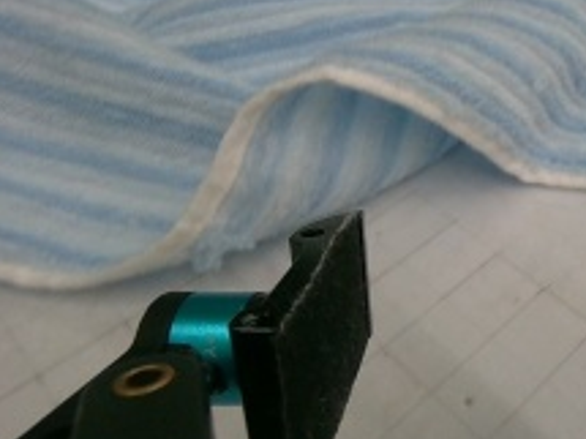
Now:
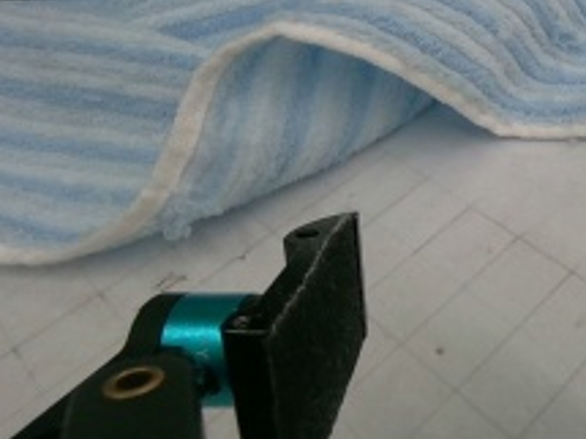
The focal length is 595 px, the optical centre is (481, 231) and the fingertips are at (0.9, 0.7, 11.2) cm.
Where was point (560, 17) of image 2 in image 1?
out of view
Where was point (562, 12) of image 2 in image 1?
out of view
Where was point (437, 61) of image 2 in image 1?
[476, 111]
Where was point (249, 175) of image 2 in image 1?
[282, 211]
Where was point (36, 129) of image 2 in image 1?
[55, 137]
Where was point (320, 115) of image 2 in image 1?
[353, 154]
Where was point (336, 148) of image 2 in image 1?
[366, 186]
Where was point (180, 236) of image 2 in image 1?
[210, 269]
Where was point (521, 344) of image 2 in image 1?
[548, 399]
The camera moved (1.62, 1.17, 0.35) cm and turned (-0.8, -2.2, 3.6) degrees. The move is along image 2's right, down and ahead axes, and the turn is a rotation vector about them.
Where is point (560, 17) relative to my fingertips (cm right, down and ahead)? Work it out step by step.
Match in image 1: out of view, so can't triangulate
Depth ≈ 23.6 cm
Right of the camera = (x - centre x) * depth / focal length = (560 - 481) * 23.6 / 595 = 3.1 cm
Down from the camera = (y - centre y) * depth / focal length = (17 - 231) * 23.6 / 595 = -8.5 cm
Offset = (right, down, depth) - fingertips = (3.1, -8.5, 23.6) - (0.9, 0.7, 11.2) = (2.2, -9.2, 12.4) cm
Would the fingertips close on that exact spot? no
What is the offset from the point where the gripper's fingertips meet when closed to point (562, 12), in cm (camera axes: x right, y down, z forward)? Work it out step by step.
Match in image 1: out of view, so can't triangulate
Depth ≈ 23.8 cm
Right of the camera = (x - centre x) * depth / focal length = (562 - 481) * 23.8 / 595 = 3.2 cm
Down from the camera = (y - centre y) * depth / focal length = (12 - 231) * 23.8 / 595 = -8.8 cm
Offset = (right, down, depth) - fingertips = (3.2, -8.8, 23.8) - (0.9, 0.7, 11.2) = (2.3, -9.5, 12.6) cm
Would the fingertips close on that exact spot? no
